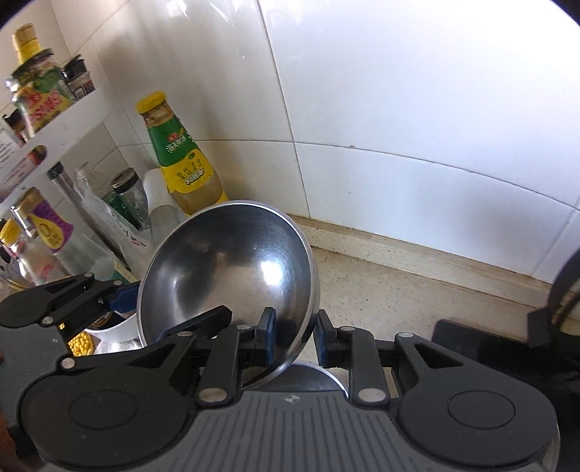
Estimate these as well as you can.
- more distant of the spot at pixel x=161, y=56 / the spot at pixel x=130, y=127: spot at pixel x=130, y=127
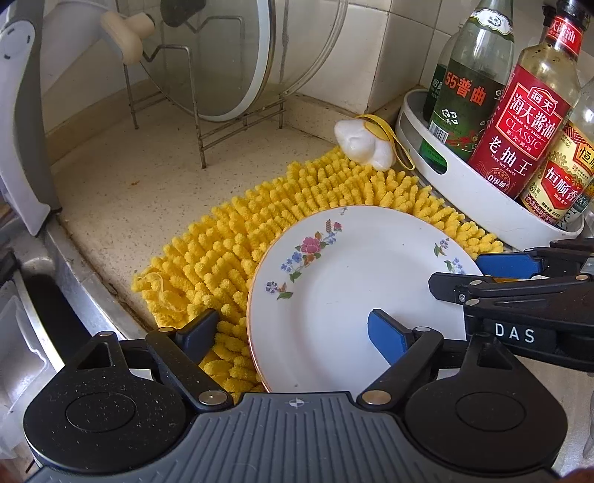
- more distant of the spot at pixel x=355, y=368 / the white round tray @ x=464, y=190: white round tray @ x=464, y=190
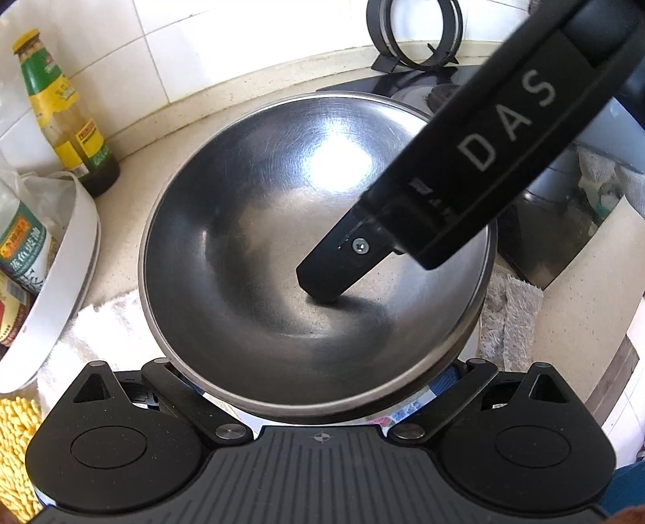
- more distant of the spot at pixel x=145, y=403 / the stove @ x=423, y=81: stove @ x=423, y=81
